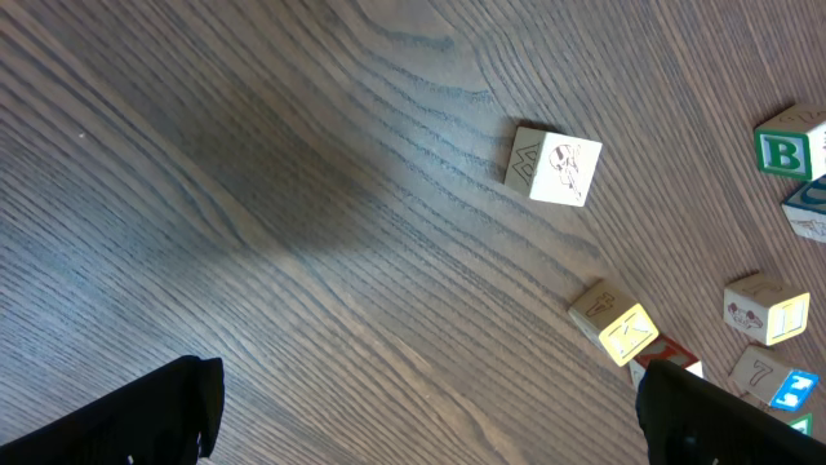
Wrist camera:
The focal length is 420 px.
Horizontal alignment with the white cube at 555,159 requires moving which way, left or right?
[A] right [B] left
[A] right
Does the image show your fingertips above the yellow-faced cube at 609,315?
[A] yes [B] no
[B] no
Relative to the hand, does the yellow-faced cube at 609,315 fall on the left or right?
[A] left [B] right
[B] right
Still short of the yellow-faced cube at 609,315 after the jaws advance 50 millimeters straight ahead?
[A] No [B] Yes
[B] Yes
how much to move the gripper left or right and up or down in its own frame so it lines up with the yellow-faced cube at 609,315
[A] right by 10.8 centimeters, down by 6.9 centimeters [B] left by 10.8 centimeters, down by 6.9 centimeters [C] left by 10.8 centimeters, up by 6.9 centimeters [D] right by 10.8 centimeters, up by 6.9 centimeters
[A] right by 10.8 centimeters, down by 6.9 centimeters
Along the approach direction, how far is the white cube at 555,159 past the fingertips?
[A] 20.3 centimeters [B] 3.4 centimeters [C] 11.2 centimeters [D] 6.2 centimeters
[C] 11.2 centimeters
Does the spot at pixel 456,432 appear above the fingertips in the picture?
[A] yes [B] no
[B] no
